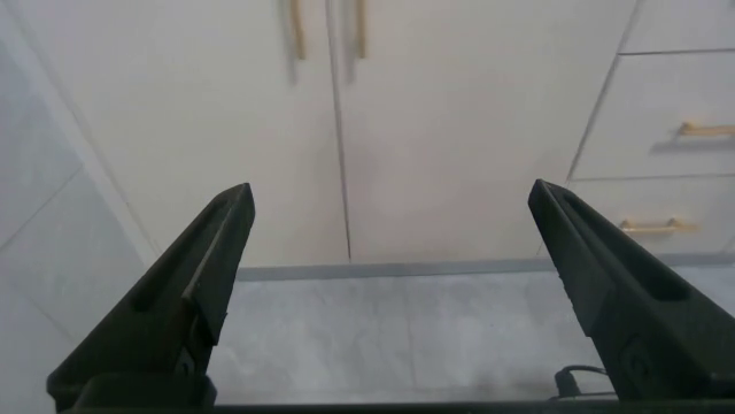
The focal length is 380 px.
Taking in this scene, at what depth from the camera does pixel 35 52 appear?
1.556 feet

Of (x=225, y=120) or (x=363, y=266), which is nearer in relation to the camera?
(x=225, y=120)

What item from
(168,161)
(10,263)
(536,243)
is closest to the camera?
(10,263)

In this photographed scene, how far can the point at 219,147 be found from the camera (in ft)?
1.883

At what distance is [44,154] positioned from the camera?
50.5cm

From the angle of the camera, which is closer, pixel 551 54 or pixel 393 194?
pixel 551 54

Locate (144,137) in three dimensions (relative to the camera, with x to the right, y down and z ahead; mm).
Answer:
(-337, -118, 559)

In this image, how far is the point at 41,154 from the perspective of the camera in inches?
19.75

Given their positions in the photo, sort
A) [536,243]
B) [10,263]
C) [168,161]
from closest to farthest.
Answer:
1. [10,263]
2. [168,161]
3. [536,243]

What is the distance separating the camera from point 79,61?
19.02 inches

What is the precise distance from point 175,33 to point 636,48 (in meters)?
0.621

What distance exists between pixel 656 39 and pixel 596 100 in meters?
0.100

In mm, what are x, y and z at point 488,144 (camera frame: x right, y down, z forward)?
(201, -112, 586)

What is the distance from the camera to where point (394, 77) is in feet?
1.678

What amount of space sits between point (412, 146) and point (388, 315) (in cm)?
37.8

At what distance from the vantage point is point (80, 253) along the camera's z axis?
56.6 centimetres

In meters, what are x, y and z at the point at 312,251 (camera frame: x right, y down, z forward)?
(-0.101, 0.074, 0.734)

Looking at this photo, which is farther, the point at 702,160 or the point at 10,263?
the point at 702,160

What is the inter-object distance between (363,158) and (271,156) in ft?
0.483

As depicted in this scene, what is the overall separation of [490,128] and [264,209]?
16.11 inches

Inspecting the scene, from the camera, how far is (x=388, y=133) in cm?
57.0

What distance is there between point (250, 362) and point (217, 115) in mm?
469

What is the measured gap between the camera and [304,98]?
1.727 feet
